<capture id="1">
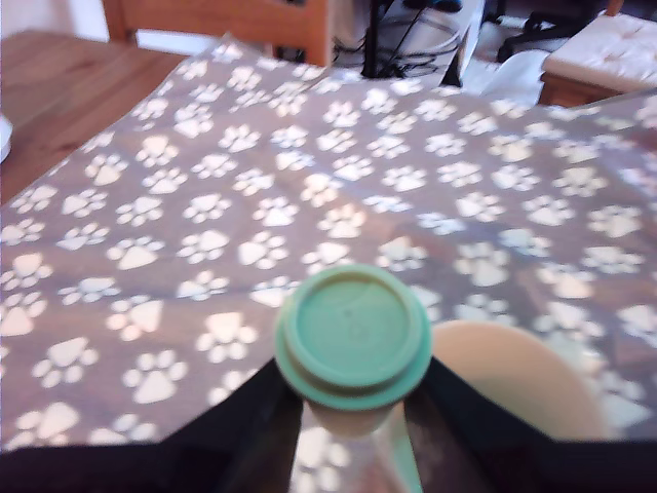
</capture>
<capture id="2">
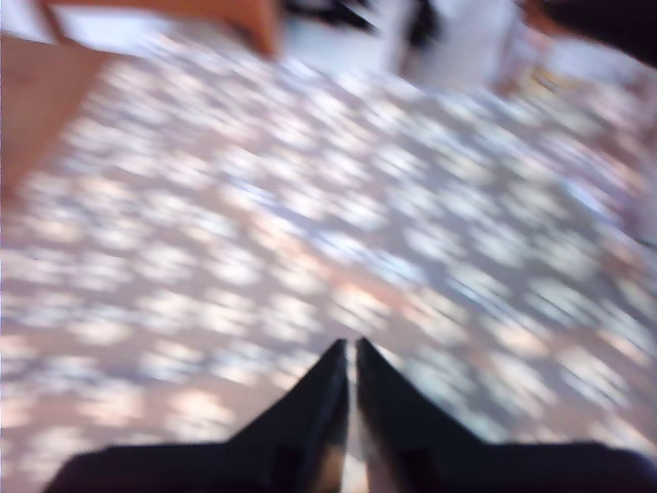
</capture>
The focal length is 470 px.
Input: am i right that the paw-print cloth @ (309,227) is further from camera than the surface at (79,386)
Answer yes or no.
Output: yes
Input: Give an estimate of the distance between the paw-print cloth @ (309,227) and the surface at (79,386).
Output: 18.9 cm
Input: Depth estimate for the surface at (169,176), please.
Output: 39.9 cm
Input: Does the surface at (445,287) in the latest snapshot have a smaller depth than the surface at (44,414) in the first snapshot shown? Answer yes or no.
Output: no
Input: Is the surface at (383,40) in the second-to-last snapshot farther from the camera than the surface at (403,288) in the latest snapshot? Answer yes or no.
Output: yes
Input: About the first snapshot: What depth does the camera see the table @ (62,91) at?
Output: 48.1 cm
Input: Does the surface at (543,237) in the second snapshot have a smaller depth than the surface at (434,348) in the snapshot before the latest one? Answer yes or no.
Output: no
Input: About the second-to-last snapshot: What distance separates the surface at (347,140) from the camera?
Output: 41.0 cm
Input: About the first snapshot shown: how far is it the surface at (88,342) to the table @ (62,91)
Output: 32.8 cm
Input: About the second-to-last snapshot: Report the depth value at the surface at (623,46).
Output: 105.5 cm
